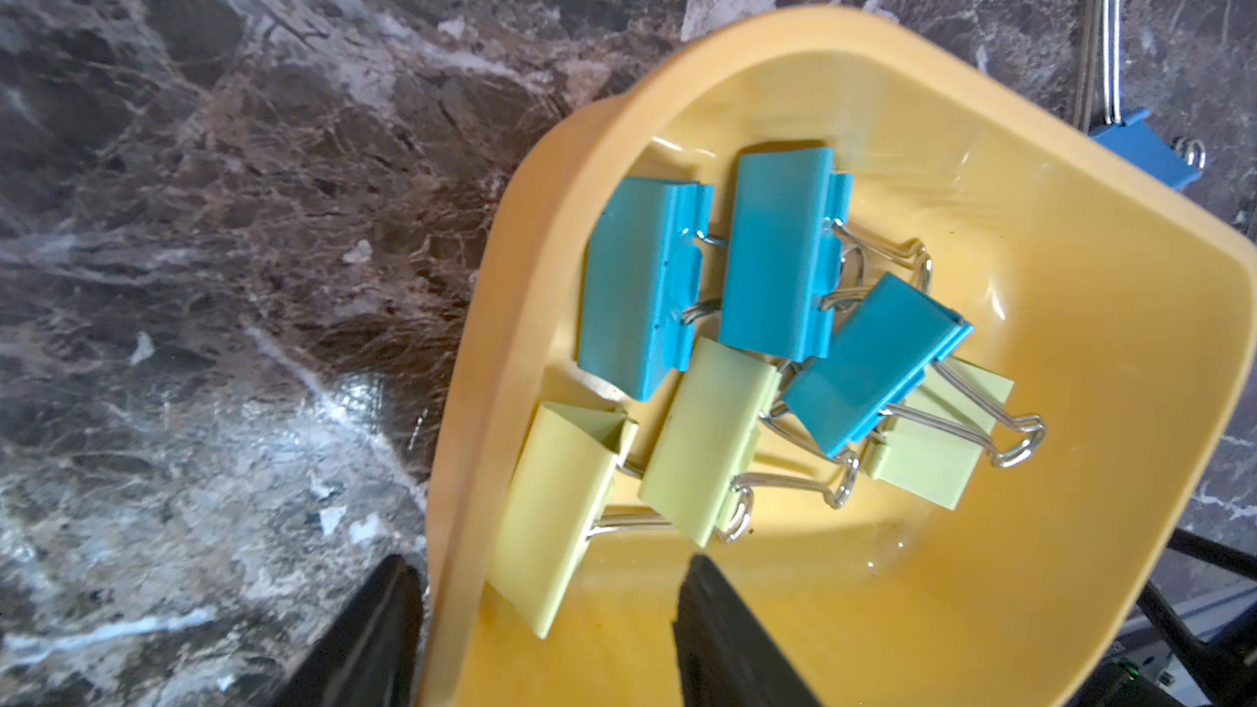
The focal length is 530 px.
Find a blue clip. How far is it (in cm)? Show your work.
Position in the image: (645, 259)
Edges: (627, 393), (655, 179)
Apparent size = √((655 - 627)² + (393 - 179)²) = 216 px
True size ≈ 5.0 cm
Depth = focal length × true size / apparent size = 530 × 5.0 / 216 = 12.3 cm
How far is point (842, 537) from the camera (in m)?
0.214
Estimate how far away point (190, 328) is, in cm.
11.7
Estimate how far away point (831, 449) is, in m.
0.156
